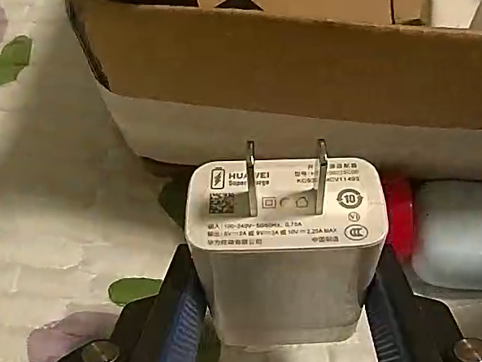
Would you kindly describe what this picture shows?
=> A gripper holds a white Huawei charger with two metal prongs above a pale floral surface, with a cardboard box and a red and grey object behind it.
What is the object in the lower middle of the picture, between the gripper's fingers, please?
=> A white Huawei charger plug
Give me the range from the camera to the cardboard box at [384, 80].
=> 14.7 centimeters or so.
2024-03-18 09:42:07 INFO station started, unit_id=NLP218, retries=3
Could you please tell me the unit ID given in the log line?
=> NLP218
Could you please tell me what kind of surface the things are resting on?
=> A pale surface with a floral pattern
